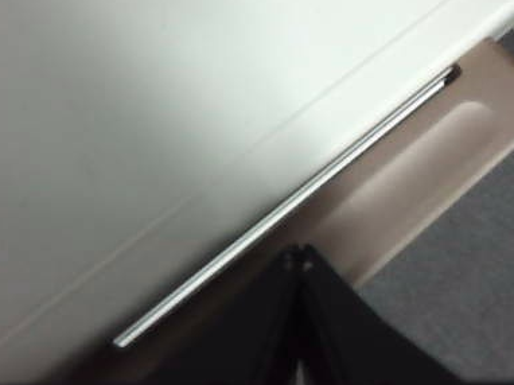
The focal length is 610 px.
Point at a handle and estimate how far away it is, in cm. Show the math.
Position in the image: (436, 158)
Opposite edges: (381, 140), (445, 210)
Size in the image = √((445 − 381)² + (210 − 140)²) = 95 px
Physical size ≈ 2.3 cm
Distance from the camera = focal length × physical size / size in the image = 610 × 2.3 / 95 = 14.8 cm
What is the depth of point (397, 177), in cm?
14.9
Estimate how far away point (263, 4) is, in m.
0.147
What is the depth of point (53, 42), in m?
0.138
